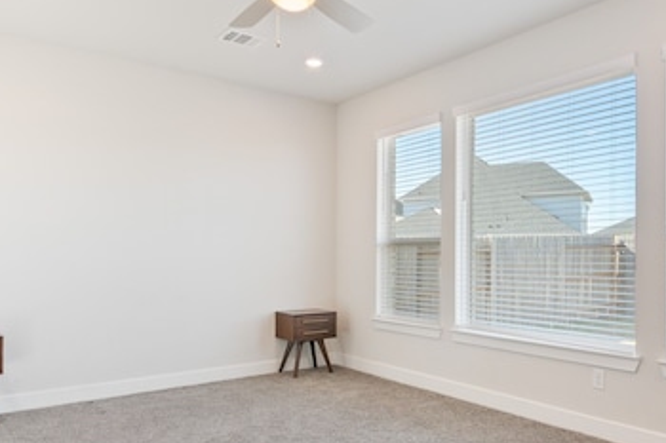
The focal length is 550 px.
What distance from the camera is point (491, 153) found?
4289 millimetres

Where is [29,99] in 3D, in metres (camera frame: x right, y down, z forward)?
(-2.28, -0.92, 4.44)

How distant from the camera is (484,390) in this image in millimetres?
4103

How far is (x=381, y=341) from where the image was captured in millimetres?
5238

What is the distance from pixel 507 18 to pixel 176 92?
2891 mm

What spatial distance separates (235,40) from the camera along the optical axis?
14.0ft

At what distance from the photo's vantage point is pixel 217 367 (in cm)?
510

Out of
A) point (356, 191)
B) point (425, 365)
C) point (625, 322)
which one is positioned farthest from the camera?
point (356, 191)

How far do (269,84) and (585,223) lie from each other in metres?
3.18

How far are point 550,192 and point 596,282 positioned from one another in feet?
2.36

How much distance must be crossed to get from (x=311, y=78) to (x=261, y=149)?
2.80 ft

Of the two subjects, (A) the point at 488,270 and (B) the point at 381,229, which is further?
(B) the point at 381,229

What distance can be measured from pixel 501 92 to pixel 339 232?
2418mm

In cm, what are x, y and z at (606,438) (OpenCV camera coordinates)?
(171, 135, 324)

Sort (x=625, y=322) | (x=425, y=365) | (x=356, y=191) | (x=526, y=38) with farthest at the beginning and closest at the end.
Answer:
(x=356, y=191) → (x=425, y=365) → (x=526, y=38) → (x=625, y=322)

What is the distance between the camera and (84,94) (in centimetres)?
464

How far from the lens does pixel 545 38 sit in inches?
149

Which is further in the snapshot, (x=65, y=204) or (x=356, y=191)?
(x=356, y=191)

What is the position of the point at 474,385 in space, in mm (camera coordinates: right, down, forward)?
(1129, 1290, 4198)

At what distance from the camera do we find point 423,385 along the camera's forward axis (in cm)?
467

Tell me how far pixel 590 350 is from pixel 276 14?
301 centimetres

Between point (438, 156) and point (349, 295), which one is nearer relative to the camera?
point (438, 156)

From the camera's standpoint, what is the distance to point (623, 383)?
3.18 m
